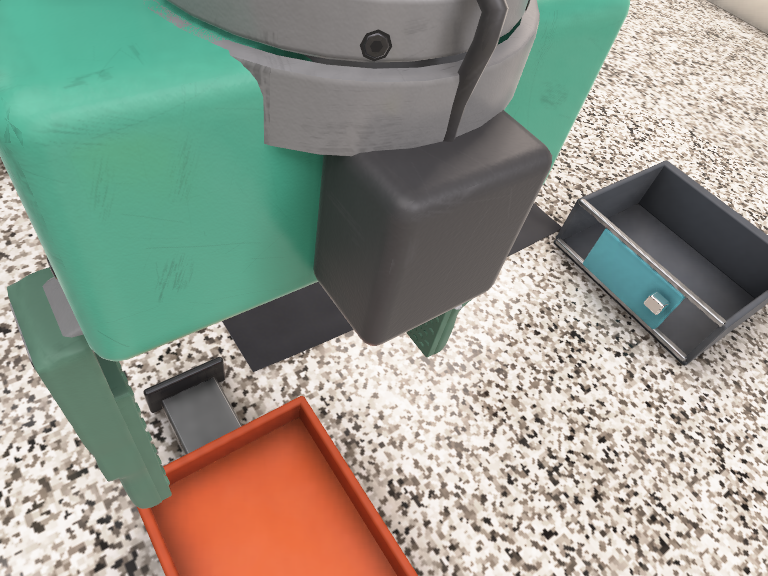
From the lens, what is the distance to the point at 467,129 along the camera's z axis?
3.37 inches

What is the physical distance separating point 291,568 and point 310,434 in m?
0.071

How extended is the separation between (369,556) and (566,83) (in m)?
0.257

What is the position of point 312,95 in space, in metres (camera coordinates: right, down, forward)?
(-0.009, -0.025, 0.072)

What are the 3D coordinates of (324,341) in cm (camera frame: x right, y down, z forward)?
(-4.3, 3.9, 40.1)

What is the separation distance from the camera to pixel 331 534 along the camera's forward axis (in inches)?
11.54

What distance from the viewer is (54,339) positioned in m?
0.106

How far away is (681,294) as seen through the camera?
41.6cm

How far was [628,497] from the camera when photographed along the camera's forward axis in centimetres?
36.5

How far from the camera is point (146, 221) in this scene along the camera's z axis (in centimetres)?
7.6

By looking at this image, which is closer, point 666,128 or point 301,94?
point 301,94

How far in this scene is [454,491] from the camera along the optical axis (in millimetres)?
349

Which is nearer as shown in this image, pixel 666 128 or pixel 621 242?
pixel 621 242

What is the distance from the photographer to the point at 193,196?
7.8 cm

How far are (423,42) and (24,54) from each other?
0.047 m

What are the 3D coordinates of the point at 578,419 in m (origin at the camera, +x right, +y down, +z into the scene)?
(0.139, 0.094, 0.396)

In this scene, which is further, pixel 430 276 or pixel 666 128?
pixel 666 128

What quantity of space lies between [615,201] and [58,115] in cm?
51.9

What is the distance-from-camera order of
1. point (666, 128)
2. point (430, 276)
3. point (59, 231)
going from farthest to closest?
point (666, 128)
point (430, 276)
point (59, 231)

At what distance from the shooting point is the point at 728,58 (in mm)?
823

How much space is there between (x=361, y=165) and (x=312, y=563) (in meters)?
0.261

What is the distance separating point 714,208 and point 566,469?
0.943 ft

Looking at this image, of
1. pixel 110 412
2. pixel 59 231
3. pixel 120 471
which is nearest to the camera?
pixel 59 231
